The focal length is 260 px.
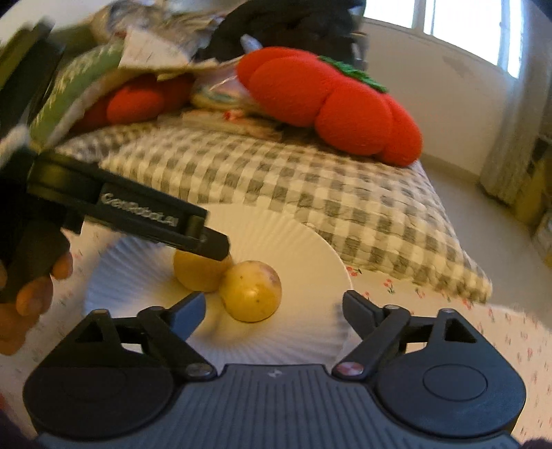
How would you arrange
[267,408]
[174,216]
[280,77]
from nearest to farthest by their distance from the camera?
[267,408] < [174,216] < [280,77]

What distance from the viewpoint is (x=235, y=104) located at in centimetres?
48.0

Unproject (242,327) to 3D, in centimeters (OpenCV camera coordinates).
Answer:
(-2.5, 7.5, 19.9)

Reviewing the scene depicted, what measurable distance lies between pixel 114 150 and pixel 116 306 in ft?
1.197

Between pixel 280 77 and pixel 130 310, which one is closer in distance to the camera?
pixel 130 310

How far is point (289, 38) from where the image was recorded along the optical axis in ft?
2.692

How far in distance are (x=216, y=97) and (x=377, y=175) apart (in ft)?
1.240

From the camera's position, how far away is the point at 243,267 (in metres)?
0.201

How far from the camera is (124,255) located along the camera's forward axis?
0.207 m

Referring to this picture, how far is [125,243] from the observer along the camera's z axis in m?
0.213

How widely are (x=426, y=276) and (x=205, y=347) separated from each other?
0.244 metres

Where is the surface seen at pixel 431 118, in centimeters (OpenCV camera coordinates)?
(130.4, -95.9, 166.7)

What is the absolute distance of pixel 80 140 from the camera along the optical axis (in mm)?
346

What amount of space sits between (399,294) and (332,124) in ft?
0.788

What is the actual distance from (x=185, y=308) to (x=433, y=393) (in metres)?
0.095

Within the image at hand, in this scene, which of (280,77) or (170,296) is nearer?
(170,296)

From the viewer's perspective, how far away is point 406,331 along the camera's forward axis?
3.06 inches

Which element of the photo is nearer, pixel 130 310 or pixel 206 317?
pixel 130 310

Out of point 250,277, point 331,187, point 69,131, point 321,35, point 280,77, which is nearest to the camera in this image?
point 250,277

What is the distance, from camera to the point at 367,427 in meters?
0.037

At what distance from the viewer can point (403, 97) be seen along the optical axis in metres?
1.690

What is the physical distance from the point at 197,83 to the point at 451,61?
205.9cm

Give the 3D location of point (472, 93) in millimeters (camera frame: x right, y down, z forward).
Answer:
(1609, -1146, 1358)
